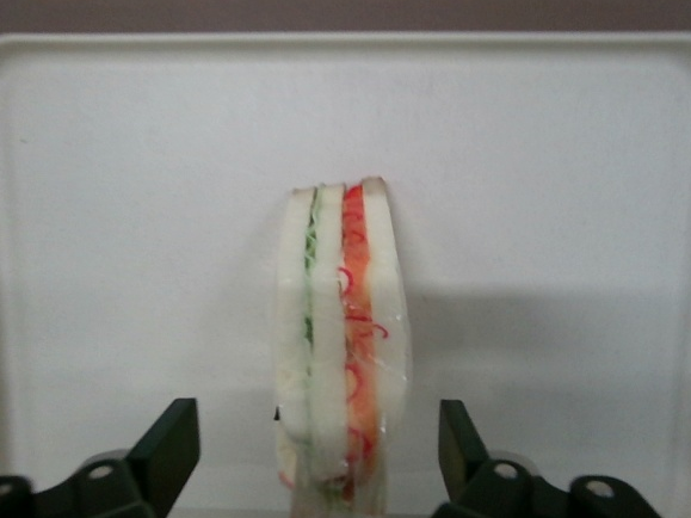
I'd like the distance from the camera to point (184, 306). Measure in meters. -> 0.243 m
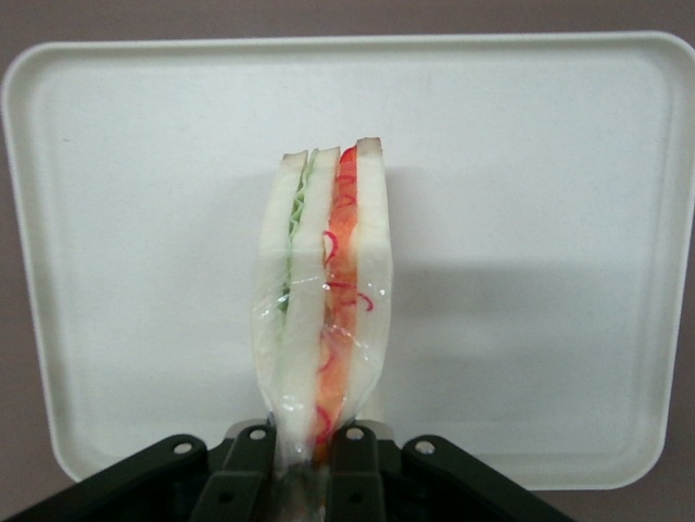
I'd like the distance from the camera to point (66, 462). Measure in meters. -> 0.269 m
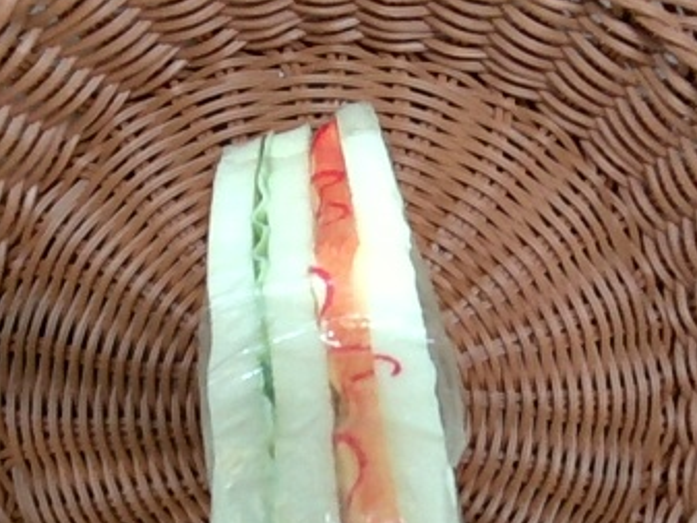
I'd like the distance from the camera to point (482, 267). Measure in meters. -> 0.248 m
